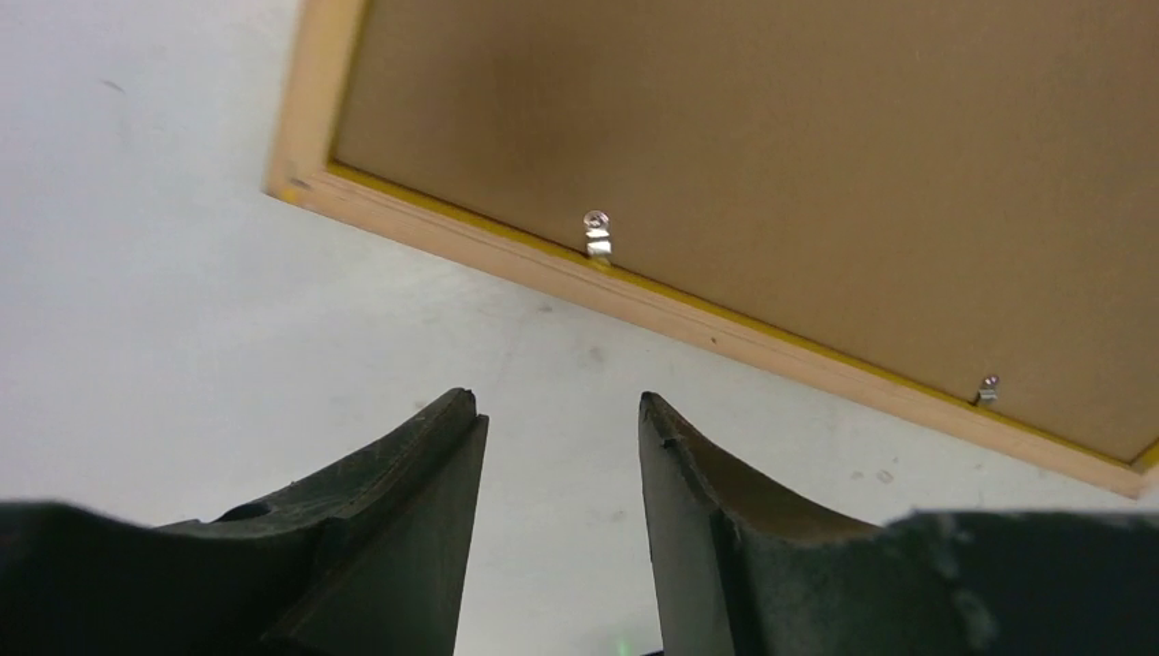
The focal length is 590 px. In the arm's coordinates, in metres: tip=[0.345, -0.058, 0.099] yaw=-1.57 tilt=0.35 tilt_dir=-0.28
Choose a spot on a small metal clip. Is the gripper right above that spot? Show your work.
Small metal clip: pixel (597, 224)
Going straight down, the gripper lands at: (542, 258)
Error right in the image: about 0.022 m
Error up in the image: about 0.012 m
Image right, in the arm's axes = (cos(yaw), sin(yaw)) = (cos(-1.57), sin(-1.57)) = (0.001, -1.000)
Image up, in the arm's axes = (-sin(yaw), cos(yaw)) = (1.000, 0.001)
Move = error right * image right + error up * image up = 0.022 * (0.001, -1.000) + 0.012 * (1.000, 0.001) = (0.012, -0.022) m
New position = tip + move = (0.345, -0.058) + (0.012, -0.022) = (0.357, -0.080) m
Distance to move = sqrt(0.012^2 + (-0.022)^2) = 0.025 m
Lined up (within 0.02 m)? 0.025 >= 0.02, so no
